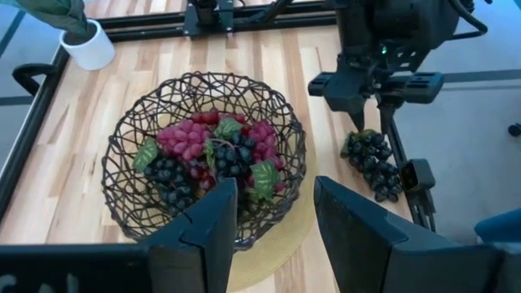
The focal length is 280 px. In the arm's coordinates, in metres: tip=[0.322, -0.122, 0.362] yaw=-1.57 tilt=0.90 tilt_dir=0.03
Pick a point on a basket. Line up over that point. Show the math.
Basket: pixel (194, 92)
Spot straight below the gripper: (267, 280)
Error right in the picture ≈ -0.125 m
Error up in the picture ≈ 0.308 m
Picture right, in the arm's axes = (cos(yaw), sin(yaw)) = (cos(-1.57), sin(-1.57)) = (0.001, -1.000)
Picture up, in the arm's axes = (-sin(yaw), cos(yaw)) = (1.000, 0.001)
Move = error right × picture right + error up × picture up = -0.125 × (0.001, -1.000) + 0.308 × (1.000, 0.001) = (0.308, 0.125) m
New position = tip + move = (0.322, -0.122) + (0.308, 0.125) = (0.630, 0.003) m
Length of the move = √(0.308² + 0.125²) = 0.332 m
Lined up before moving (within 0.02 m)? 0.332 ≥ 0.02, so no
